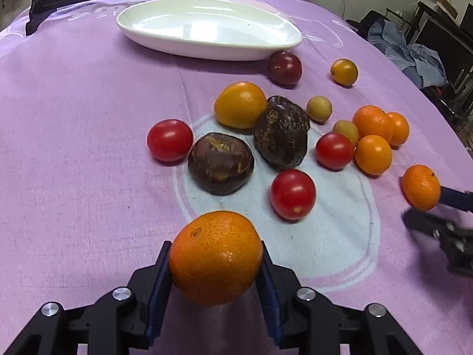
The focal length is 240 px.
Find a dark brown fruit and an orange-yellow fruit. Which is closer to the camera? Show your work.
Dark brown fruit: at (219, 159), depth ≈ 14.3 cm
Orange-yellow fruit: at (217, 252), depth ≈ 9.1 cm
Comparison: 9.1 < 14.3
Closer: orange-yellow fruit
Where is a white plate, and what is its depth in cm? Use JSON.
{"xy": [184, 26], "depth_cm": 30.2}
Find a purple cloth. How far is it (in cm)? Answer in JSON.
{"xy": [33, 142], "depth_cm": 15.7}
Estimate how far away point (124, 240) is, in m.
0.13
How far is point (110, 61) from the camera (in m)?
0.23
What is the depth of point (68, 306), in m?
0.10
